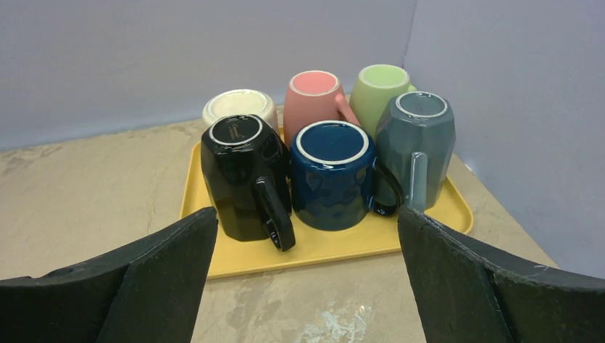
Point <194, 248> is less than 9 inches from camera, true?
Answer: yes
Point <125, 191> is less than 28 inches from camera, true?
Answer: yes
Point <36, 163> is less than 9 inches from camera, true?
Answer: no
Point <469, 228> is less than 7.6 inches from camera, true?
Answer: no
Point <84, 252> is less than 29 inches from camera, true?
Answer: yes
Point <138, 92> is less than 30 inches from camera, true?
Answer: yes
